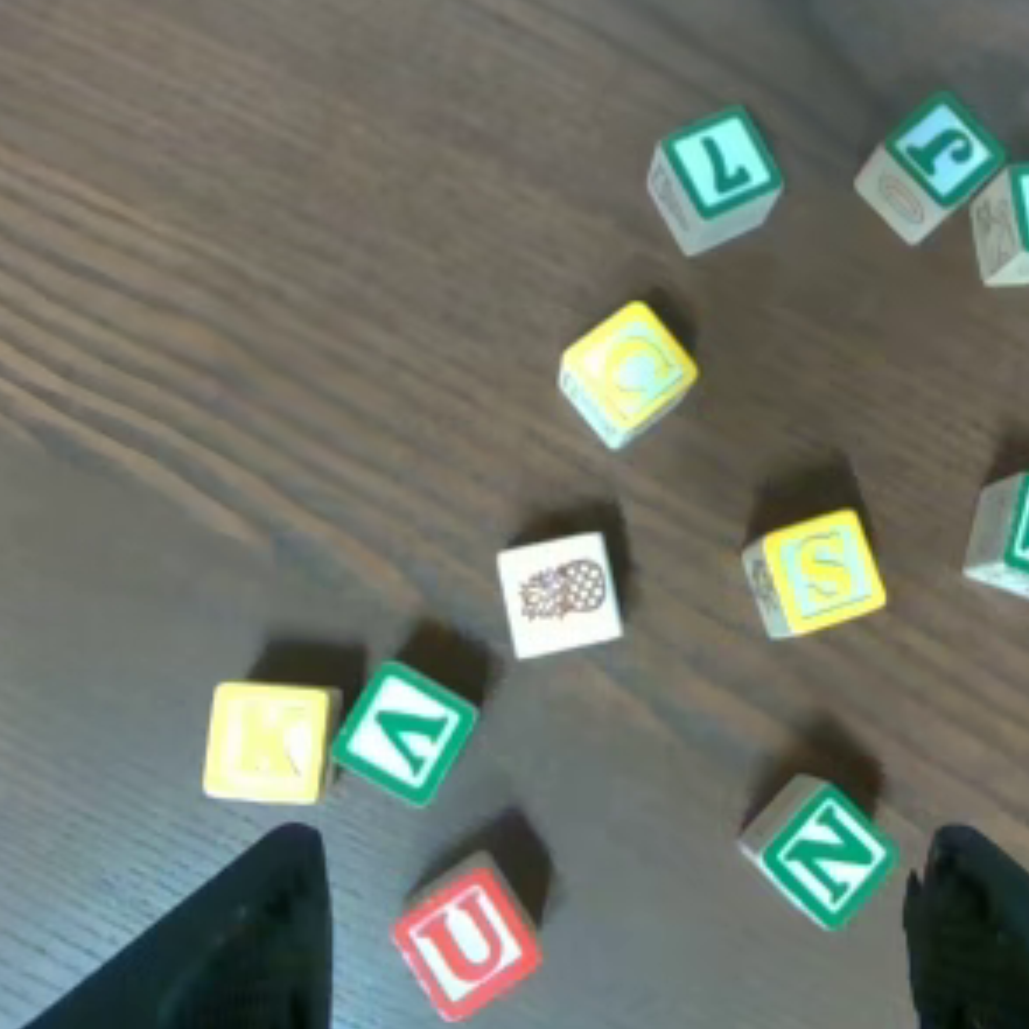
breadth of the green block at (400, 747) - 2.9 cm
